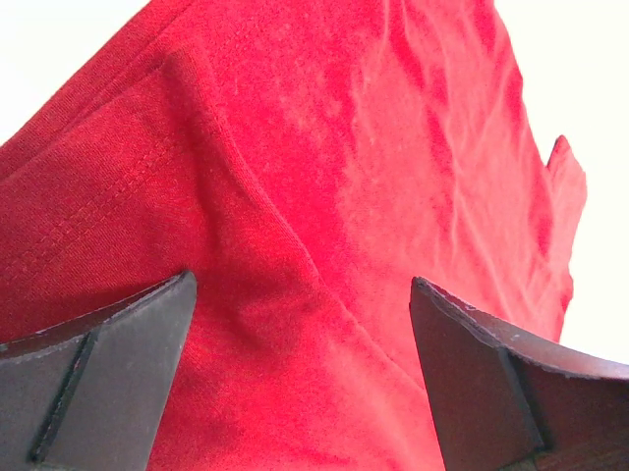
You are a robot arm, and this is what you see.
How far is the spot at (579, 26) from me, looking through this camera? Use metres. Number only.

0.37

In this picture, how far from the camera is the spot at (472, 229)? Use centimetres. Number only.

31

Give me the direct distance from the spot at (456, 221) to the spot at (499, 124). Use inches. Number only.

4

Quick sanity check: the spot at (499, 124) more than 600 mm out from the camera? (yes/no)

No

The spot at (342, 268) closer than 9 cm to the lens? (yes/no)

No

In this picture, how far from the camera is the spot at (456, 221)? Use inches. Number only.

11

